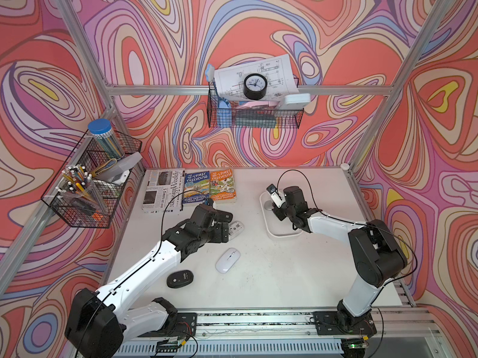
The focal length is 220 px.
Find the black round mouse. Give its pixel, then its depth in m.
(179, 279), 0.822 m
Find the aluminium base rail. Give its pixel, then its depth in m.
(220, 332), 0.737 m
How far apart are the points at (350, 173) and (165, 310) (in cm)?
114.8
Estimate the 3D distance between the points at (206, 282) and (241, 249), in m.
0.191
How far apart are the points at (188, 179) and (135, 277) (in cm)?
72.9
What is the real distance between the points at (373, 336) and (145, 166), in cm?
126.6
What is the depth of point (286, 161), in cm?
124.1
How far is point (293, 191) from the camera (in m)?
0.745
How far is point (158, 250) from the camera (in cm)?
51.6
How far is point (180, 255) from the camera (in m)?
0.540
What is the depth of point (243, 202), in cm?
108.4
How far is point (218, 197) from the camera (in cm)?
106.8
